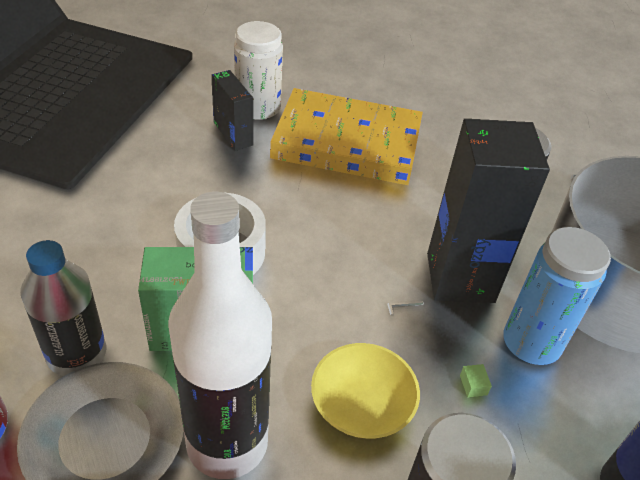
Is the box at (232, 109) or the plate at (102, 426) the nearer one? Reply in plain English.

The plate is nearer.

depth check: the jar at (260, 65) beyond the bottle at (221, 348)?

Yes.

Tell which is farther away: the spot at pixel (83, 30) or the spot at pixel (55, 260). Reply in plain English.

The farther one is the spot at pixel (83, 30).

At what distance from the camera does the spot at pixel (118, 427) appear? Reply in plain English.

Its depth is about 64.4 cm.

From where the camera is, is the spot at pixel (55, 46) the more distant one compared to the spot at pixel (396, 289)?

Yes.

